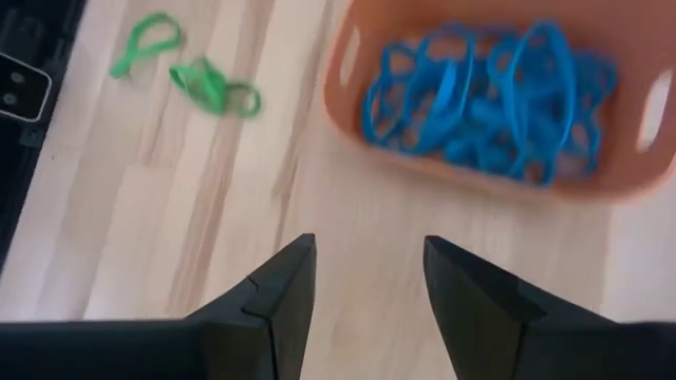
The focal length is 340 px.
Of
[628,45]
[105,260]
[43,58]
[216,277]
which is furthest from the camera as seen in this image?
[43,58]

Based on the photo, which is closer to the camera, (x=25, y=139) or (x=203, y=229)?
(x=203, y=229)

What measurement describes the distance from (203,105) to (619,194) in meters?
0.256

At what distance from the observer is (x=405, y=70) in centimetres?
21.6

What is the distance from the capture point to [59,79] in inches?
11.49

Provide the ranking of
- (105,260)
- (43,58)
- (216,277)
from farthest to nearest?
(43,58), (105,260), (216,277)

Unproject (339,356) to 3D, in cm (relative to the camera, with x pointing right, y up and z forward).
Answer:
(0.0, -10.0, 20.7)

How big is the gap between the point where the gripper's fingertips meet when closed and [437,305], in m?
0.026

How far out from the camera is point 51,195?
27.7cm

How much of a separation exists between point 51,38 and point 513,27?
362 mm

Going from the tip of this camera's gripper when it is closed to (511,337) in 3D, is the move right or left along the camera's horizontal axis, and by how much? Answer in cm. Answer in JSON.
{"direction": "right", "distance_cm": 2.1}

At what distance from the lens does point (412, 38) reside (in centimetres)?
21.8

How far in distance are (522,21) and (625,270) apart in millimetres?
145

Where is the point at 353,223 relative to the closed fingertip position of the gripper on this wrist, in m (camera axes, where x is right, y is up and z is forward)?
(-0.002, -0.002, 0.109)

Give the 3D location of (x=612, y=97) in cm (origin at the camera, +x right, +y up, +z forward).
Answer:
(14.9, 5.1, 18.6)

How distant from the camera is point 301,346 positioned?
83 mm

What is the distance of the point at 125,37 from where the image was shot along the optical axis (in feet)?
0.939

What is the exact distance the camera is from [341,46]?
0.180 m

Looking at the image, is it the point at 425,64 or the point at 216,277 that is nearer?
the point at 425,64

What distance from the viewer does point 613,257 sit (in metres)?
0.184

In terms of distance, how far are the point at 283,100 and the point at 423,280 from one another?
0.153 metres

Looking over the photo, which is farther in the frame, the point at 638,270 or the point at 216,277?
the point at 216,277

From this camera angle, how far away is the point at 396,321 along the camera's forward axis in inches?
7.99

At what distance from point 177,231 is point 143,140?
8.0 centimetres

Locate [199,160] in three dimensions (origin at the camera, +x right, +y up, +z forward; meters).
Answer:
(-0.103, 0.022, 0.251)

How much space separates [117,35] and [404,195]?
0.276 metres

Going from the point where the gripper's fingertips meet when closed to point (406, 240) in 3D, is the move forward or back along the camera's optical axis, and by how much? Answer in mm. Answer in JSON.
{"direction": "forward", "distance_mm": 100}
